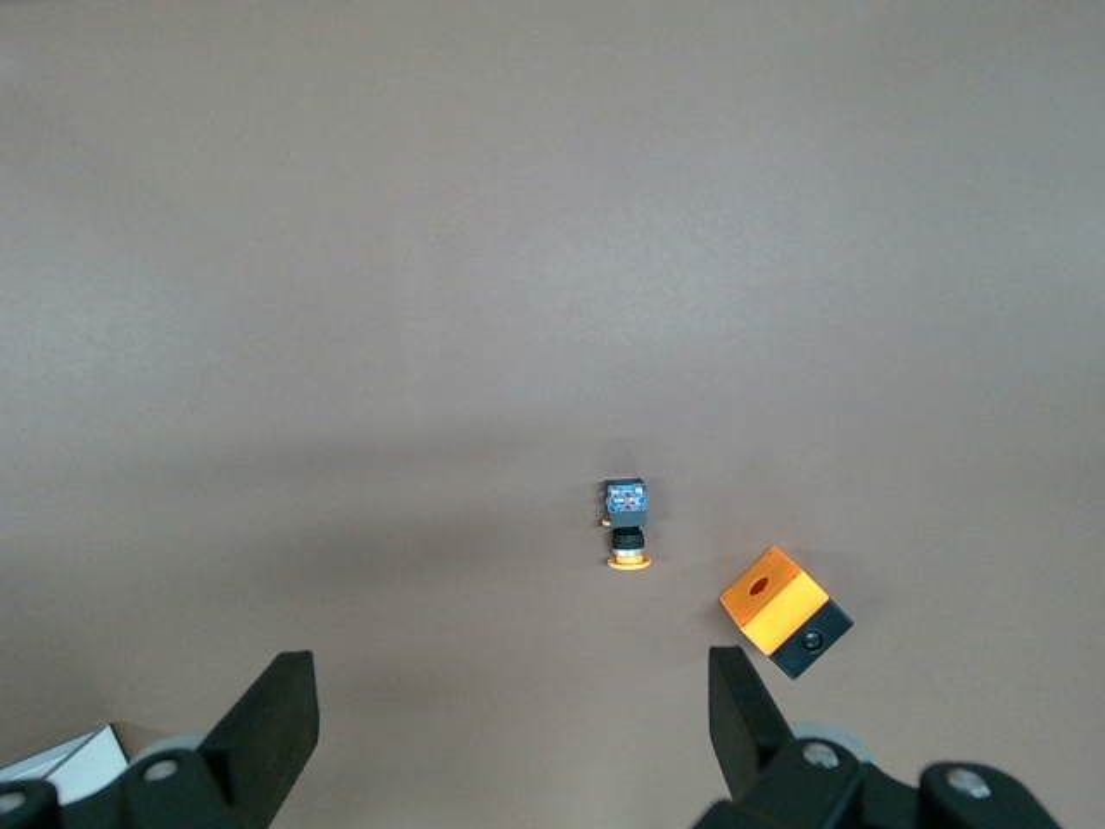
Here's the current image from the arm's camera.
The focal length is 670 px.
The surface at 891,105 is 0 mm above the work surface.
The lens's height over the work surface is 595 mm.
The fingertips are 439 mm off the work surface.
